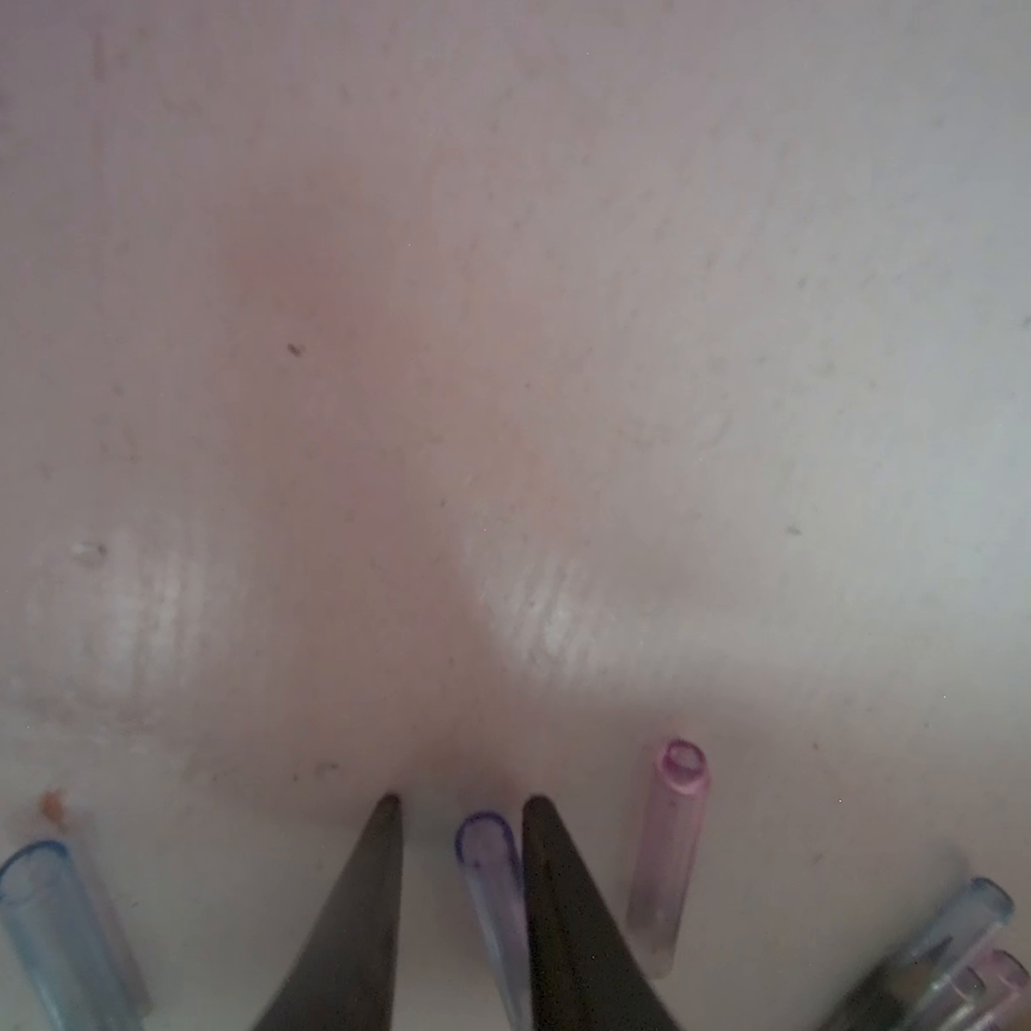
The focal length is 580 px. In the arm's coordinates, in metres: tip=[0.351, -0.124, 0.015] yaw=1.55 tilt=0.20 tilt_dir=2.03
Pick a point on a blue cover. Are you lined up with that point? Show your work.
Blue cover: pixel (53, 929)
Spot straight below the gripper: (460, 819)
Offset right in the image ≈ -0.064 m
Offset up in the image ≈ -0.007 m
Image right, in the arm's axes = (cos(yaw), sin(yaw)) = (cos(1.55), sin(1.55)) = (0.021, 1.000)
Image up, in the arm's axes = (-sin(yaw), cos(yaw)) = (-1.000, 0.021)
Move = offset right × image right + offset up × image up = -0.064 × (0.021, 1.000) + (-0.007) × (-1.000, 0.021) = (0.006, -0.064) m
Target = tip + move = (0.351, -0.124) + (0.006, -0.064) = (0.357, -0.188) m
Length of the move = √(0.006² + (-0.064)²) = 0.064 m
Lined up (within 0.02 m)? 0.064 ≥ 0.02, so no
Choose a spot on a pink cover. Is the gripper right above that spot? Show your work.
Pink cover: pixel (670, 857)
Spot straight below the gripper: (460, 819)
Offset right in the image ≈ 0.040 m
Offset up in the image ≈ -0.018 m
Image right, in the arm's axes = (cos(yaw), sin(yaw)) = (cos(1.55), sin(1.55)) = (0.021, 1.000)
Image up, in the arm's axes = (-sin(yaw), cos(yaw)) = (-1.000, 0.021)
Move = offset right × image right + offset up × image up = 0.040 × (0.021, 1.000) + (-0.018) × (-1.000, 0.021) = (0.019, 0.040) m
Target = tip + move = (0.351, -0.124) + (0.019, 0.040) = (0.370, -0.084) m
Length of the move = √(0.019² + 0.040²) = 0.044 m
Lined up (within 0.02 m)? 0.044 ≥ 0.02, so no
